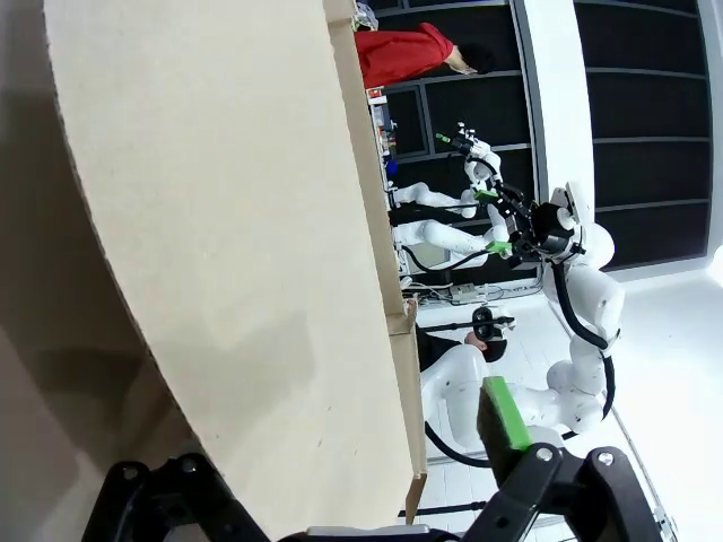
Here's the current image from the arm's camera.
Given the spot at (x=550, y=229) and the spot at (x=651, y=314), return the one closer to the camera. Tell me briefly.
It's the spot at (x=550, y=229).
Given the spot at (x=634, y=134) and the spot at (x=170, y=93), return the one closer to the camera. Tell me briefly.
It's the spot at (x=170, y=93).
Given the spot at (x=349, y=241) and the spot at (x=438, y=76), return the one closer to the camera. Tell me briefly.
It's the spot at (x=349, y=241).
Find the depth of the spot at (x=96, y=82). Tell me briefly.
Roughly 3.0 inches.
